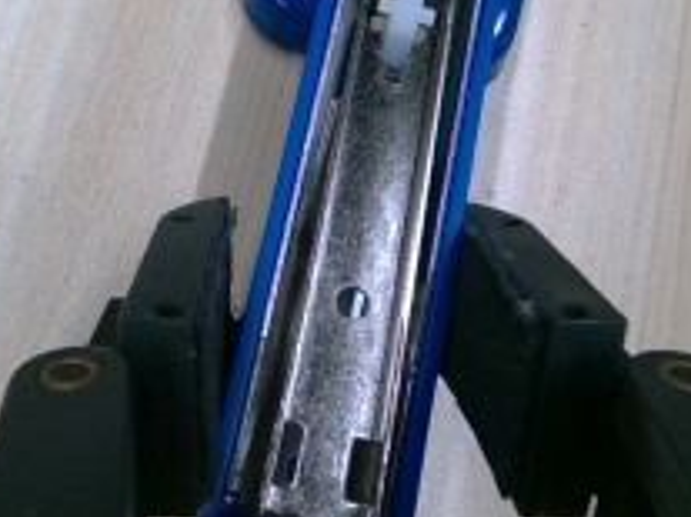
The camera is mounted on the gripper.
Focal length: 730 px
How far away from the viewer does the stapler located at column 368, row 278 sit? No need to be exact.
9 centimetres
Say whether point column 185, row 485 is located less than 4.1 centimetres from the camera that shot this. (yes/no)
no
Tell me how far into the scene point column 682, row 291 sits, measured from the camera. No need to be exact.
14 centimetres
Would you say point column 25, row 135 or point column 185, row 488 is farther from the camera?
point column 25, row 135
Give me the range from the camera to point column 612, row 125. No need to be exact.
14 centimetres
